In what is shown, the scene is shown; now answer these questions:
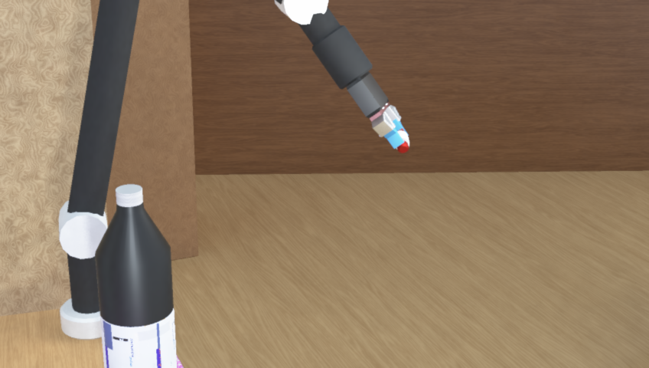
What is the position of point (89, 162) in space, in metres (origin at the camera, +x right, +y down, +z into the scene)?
(-0.323, -0.030, 1.282)

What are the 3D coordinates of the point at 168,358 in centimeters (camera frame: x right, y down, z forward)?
(-18.9, 21.2, 113.6)

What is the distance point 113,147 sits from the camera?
4.254 ft

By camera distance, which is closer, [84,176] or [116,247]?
[116,247]

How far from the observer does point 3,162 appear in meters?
1.635

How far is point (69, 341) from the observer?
1356 millimetres

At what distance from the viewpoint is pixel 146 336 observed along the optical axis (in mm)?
1102

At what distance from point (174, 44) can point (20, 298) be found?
4.210ft

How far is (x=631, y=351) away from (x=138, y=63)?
1654mm

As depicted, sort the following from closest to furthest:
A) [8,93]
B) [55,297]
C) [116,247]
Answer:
[116,247]
[8,93]
[55,297]

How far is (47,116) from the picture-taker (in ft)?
5.380

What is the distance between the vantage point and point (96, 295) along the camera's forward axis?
1356 mm

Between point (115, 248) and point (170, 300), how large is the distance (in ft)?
0.322

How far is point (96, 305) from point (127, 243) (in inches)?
13.02

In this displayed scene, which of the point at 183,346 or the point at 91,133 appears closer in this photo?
the point at 91,133

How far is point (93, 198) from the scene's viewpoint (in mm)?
1301

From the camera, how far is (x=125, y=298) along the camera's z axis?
1080 mm
